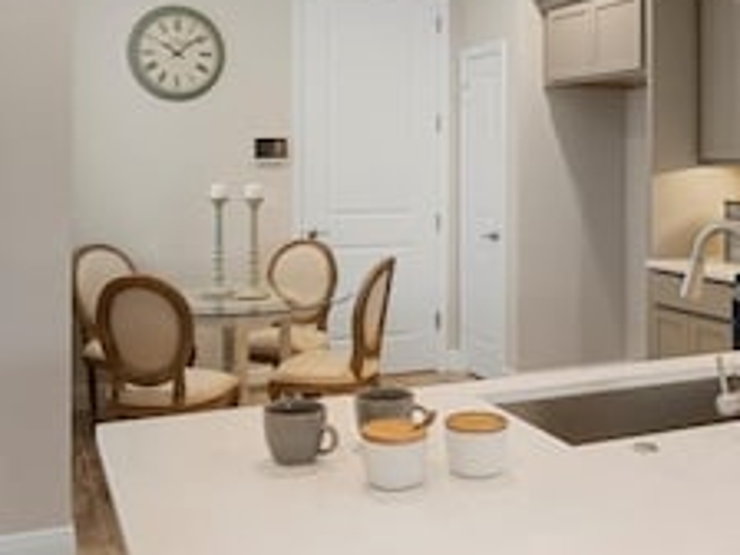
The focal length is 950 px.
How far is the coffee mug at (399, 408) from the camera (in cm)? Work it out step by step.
Edges: (355, 417), (435, 414)
Physical span ≈ 13.7 cm
Span in the image = √((435 − 355)² + (417 − 414)²) = 80 px
Depth = focal length × physical span / span in the image = 950 × 13.7 / 80 = 162.7 cm
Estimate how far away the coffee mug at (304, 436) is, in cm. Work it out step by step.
Edges: (263, 431), (337, 431)
Physical span ≈ 11.8 cm
Span in the image = 337 − 263 = 74 px
Depth = focal length × physical span / span in the image = 950 × 11.8 / 74 = 151.5 cm
